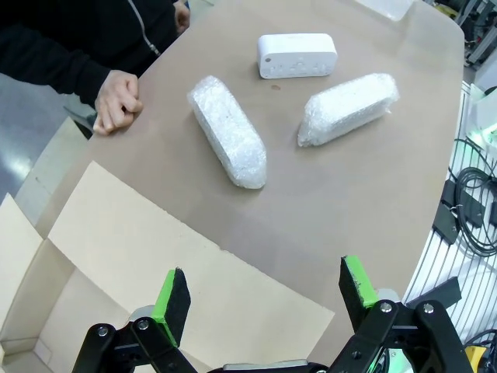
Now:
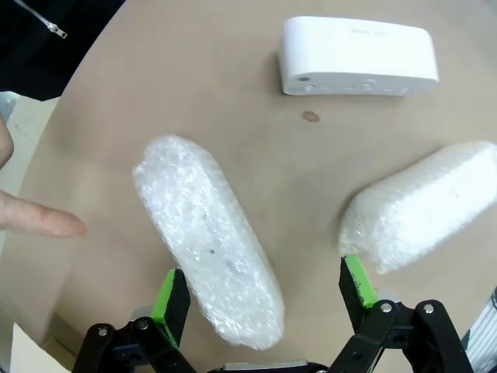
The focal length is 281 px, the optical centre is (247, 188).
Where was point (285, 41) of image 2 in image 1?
[258, 46]
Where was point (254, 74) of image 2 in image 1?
[245, 71]
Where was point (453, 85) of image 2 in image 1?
[360, 69]
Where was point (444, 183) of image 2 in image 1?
[344, 88]
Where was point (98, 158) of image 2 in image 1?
[156, 111]
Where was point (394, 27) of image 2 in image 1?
[309, 34]
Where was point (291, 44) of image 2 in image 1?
[260, 45]
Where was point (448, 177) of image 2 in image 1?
[346, 86]
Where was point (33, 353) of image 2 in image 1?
[95, 185]
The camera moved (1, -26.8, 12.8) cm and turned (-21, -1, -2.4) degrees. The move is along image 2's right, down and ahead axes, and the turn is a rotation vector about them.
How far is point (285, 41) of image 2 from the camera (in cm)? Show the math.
Match in image 1: (258, 46)
Lens distortion: too large to triangulate
Depth ~ 19.2 cm
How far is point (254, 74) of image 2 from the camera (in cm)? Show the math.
Match in image 1: (245, 71)
Lens distortion: too large to triangulate
Depth ~ 25.1 cm
